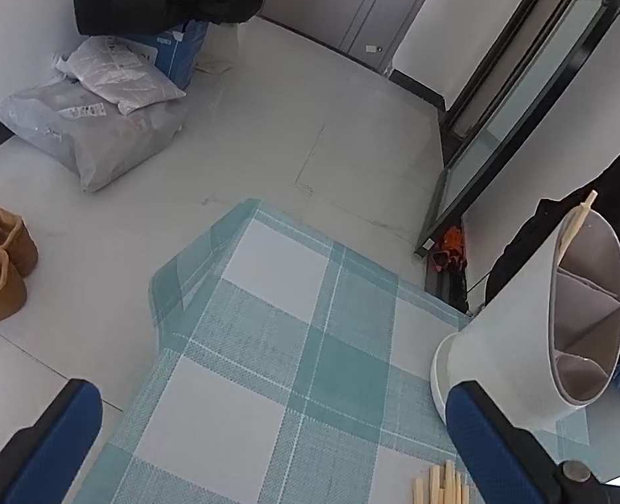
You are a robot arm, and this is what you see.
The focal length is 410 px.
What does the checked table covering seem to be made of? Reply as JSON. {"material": "fabric"}
I'd like the distance from the camera to pixel <479, 175>. Report lengths in mm. Format: JSON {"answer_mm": 949}
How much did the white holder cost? Can't tell from the photo.
Estimate how far from the lens the holder located at <532, 345> is. Report lengths in mm. Format: JSON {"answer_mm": 224}
Quick one: how much further out is pixel <447, 50> than pixel <191, 78> (mm)? Format: JSON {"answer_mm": 812}
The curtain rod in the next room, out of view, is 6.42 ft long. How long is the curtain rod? 6.42 ft
Which is farther from the spot the photo was taken from, pixel <343, 350> or pixel <572, 488>? Format: JSON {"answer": "pixel <343, 350>"}
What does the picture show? A gripper's dark blue fingers are over a table with a teal and white checked cloth, a white divided holder and some thin light sticks, with packages on a pale floor beyond.
